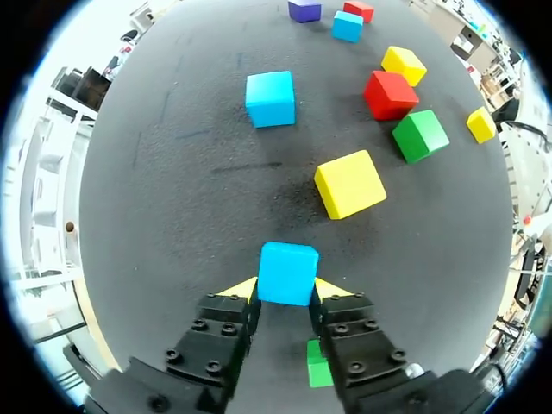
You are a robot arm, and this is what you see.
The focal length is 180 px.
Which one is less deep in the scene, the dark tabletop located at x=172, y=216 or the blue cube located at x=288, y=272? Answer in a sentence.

The blue cube sits closer.

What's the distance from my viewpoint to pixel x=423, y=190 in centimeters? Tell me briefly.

Around 11.5 cm.

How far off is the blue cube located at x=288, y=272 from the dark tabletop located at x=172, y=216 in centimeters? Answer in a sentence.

It's about 10.9 cm.

